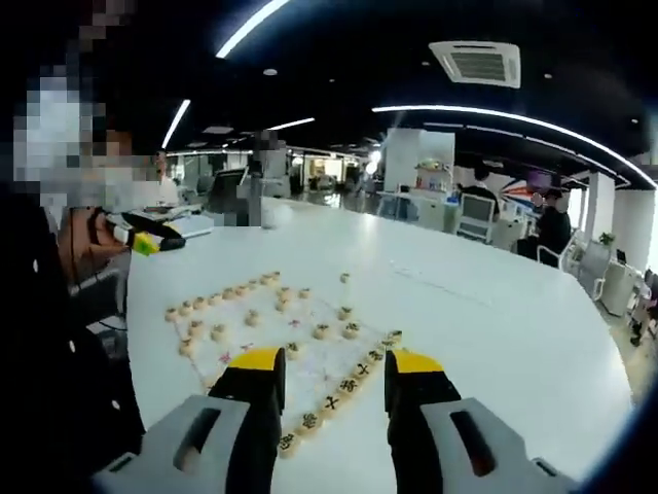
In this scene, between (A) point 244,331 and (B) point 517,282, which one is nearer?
(A) point 244,331

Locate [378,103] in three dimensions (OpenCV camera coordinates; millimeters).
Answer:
(863, -2835, 3508)

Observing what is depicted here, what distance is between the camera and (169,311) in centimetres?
27.5

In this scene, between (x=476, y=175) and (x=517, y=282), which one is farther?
(x=476, y=175)

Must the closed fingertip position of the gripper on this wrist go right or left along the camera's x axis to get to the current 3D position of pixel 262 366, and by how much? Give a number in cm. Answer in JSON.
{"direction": "left", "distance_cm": 4.3}

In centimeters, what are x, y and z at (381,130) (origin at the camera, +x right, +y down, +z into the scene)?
(116.5, -291.6, 471.4)

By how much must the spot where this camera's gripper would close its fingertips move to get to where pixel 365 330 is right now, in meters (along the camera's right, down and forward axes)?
(0.036, 0.070, 0.185)

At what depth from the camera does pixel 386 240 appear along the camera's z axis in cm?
77.1

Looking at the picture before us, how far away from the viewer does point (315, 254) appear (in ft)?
1.98

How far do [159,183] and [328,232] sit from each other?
55.16 inches

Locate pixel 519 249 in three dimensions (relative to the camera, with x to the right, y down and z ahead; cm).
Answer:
(194.6, 1.2, 167.3)

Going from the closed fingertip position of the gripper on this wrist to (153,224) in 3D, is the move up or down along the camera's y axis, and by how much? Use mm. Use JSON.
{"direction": "up", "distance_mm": 100}

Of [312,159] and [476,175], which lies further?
[312,159]

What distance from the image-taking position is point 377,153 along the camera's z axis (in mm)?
4969

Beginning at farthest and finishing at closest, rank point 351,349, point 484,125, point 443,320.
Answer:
point 484,125 → point 443,320 → point 351,349

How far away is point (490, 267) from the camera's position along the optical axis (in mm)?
578

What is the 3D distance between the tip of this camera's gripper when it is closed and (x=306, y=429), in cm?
12.0

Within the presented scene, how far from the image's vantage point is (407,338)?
0.30 m

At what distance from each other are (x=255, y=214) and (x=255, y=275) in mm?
479

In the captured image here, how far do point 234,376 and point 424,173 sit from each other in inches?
165.07

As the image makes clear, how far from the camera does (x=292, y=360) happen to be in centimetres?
24.6

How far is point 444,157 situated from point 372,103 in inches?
69.03

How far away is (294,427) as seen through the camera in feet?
0.51

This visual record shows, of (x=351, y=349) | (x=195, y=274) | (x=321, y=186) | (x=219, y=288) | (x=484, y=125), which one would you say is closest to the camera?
(x=351, y=349)

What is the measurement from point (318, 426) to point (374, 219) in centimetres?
103.6

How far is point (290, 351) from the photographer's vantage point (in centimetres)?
24.8

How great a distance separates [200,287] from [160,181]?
1.44m
